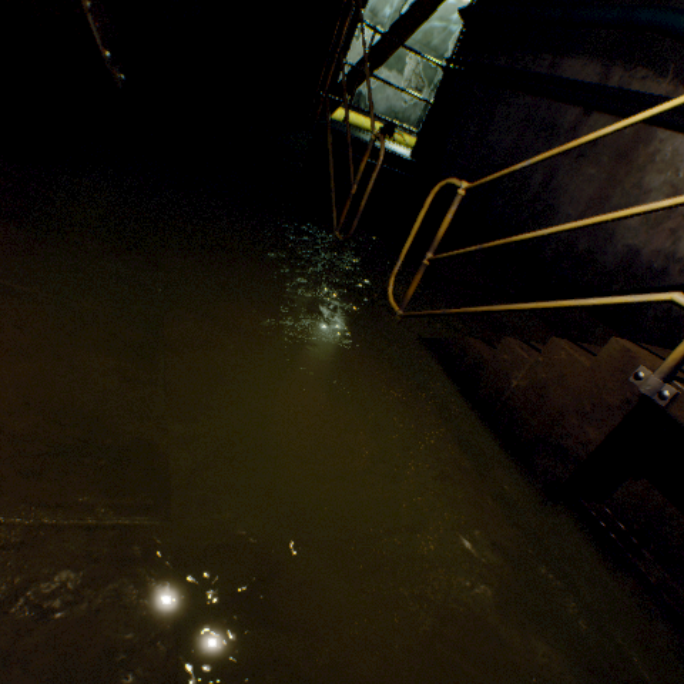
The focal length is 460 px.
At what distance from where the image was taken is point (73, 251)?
258cm

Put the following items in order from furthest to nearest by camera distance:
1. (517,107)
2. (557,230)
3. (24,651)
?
(517,107), (557,230), (24,651)

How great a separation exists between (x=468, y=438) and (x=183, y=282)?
2.11 m

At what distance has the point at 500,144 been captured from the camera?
192 inches

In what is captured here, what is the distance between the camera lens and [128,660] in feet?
3.50

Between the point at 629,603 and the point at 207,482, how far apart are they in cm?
184

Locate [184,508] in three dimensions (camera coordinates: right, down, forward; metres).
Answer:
(-0.59, 0.62, 1.64)

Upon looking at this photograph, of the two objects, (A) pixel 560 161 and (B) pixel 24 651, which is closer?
(B) pixel 24 651

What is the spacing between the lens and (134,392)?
1.86 metres

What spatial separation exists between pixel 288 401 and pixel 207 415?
18.9 inches

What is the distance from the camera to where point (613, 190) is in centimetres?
371

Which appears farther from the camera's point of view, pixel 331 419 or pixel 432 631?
pixel 331 419

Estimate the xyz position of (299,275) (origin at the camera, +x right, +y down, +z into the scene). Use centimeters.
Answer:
(-38, -56, 403)

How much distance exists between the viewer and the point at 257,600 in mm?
1451

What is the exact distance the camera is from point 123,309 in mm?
2328

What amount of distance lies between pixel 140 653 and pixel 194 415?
109cm

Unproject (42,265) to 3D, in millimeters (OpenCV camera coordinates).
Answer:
(-1540, -381, 2299)

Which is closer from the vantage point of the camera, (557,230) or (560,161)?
(557,230)

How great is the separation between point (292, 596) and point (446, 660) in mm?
580

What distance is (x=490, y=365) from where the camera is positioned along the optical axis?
263 cm

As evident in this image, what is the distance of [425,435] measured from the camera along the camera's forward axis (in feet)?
8.74

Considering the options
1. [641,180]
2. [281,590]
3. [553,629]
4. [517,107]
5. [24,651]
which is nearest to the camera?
[24,651]

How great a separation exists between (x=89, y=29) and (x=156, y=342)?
4.49 feet
